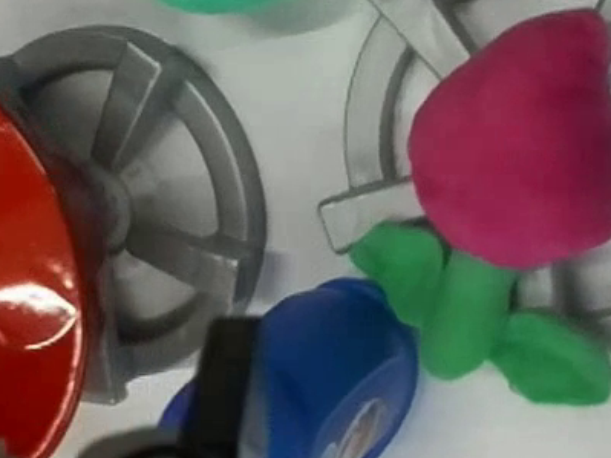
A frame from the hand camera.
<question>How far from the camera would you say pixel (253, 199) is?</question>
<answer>It's about 40.6 cm away.</answer>
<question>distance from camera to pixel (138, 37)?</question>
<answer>About 41.4 cm.</answer>
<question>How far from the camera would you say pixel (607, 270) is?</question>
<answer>35.2 cm.</answer>
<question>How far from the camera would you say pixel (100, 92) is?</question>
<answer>Its depth is about 42.9 cm.</answer>
